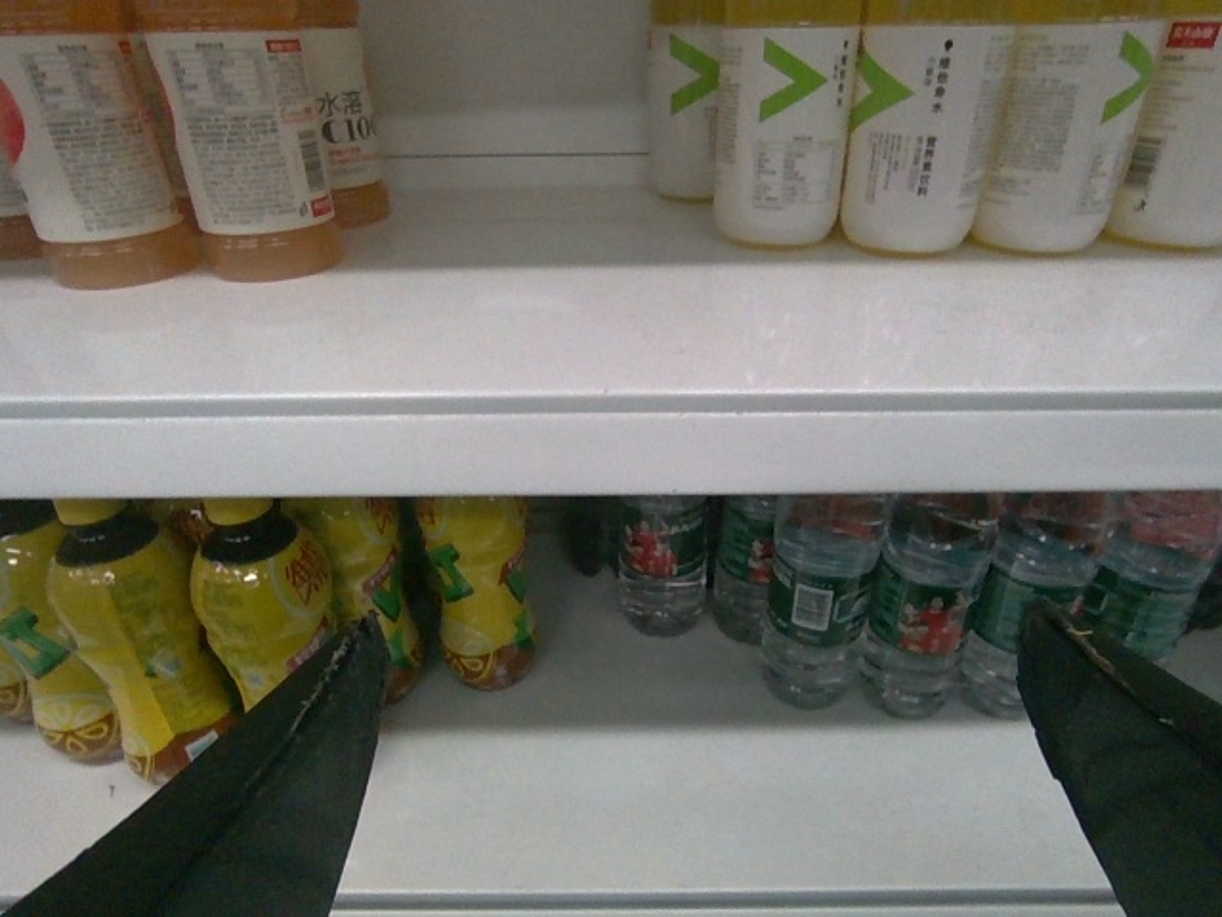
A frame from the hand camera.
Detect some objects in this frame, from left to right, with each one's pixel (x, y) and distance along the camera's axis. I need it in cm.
1. yellow tea bottle: [73, 711], 45.1 cm
2. yellow tea bottle: [75, 134], 32.7 cm
3. yellow tea bottle: [119, 585], 37.8 cm
4. yellow tea bottle: [237, 88], 32.4 cm
5. yellow tea bottle: [262, 585], 37.7 cm
6. yellow tea bottle: [333, 48], 40.9 cm
7. yellow tea bottle: [361, 541], 44.6 cm
8. yellow tea bottle: [476, 545], 45.6 cm
9. clear water bottle: [663, 537], 52.3 cm
10. yellow tea bottle: [684, 42], 44.5 cm
11. clear water bottle: [741, 583], 54.0 cm
12. yellow tea bottle: [787, 65], 34.4 cm
13. clear water bottle: [827, 547], 44.6 cm
14. yellow tea bottle: [932, 75], 33.1 cm
15. clear water bottle: [936, 549], 43.4 cm
16. clear water bottle: [1049, 545], 43.2 cm
17. yellow tea bottle: [1083, 71], 33.0 cm
18. clear water bottle: [1158, 558], 43.2 cm
19. yellow tea bottle: [1169, 193], 37.0 cm

